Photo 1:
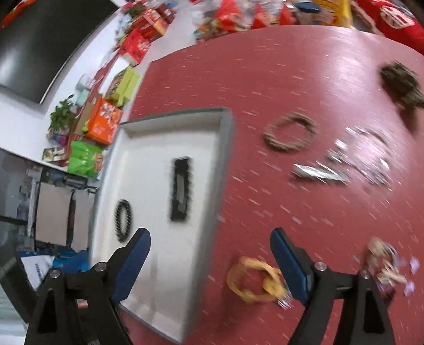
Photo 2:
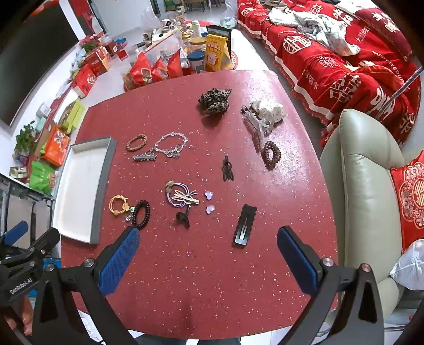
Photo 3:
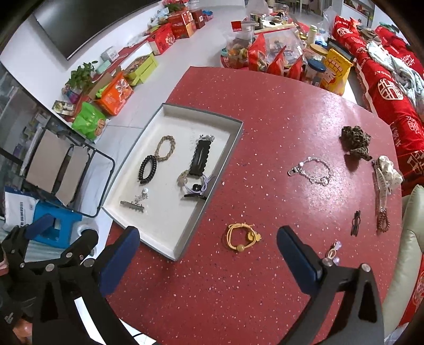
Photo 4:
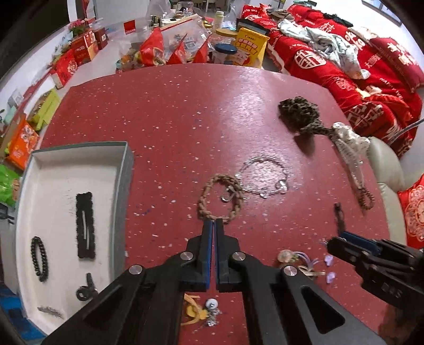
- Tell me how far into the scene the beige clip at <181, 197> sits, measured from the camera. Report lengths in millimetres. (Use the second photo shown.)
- 330 mm.
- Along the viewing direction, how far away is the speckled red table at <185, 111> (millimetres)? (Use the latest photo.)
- 240 mm.
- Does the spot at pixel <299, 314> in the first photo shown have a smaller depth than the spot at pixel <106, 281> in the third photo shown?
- No.
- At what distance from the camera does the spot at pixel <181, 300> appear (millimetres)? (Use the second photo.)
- 267 mm.
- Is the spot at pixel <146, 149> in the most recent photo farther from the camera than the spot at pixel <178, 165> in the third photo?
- No.
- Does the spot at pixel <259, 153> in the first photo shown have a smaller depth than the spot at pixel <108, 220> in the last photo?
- No.
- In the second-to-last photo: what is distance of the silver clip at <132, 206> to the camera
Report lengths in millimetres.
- 318 mm.
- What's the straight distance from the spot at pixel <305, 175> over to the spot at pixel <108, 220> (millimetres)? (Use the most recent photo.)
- 280 mm.
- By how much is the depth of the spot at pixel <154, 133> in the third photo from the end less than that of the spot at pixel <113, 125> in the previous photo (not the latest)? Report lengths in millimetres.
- 830 mm.
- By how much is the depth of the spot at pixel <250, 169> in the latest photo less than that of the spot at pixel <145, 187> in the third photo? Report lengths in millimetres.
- 118 mm.
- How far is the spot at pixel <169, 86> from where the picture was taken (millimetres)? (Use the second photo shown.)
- 479 mm.
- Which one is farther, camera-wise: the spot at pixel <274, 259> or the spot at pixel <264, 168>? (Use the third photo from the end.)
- The spot at pixel <264, 168>.
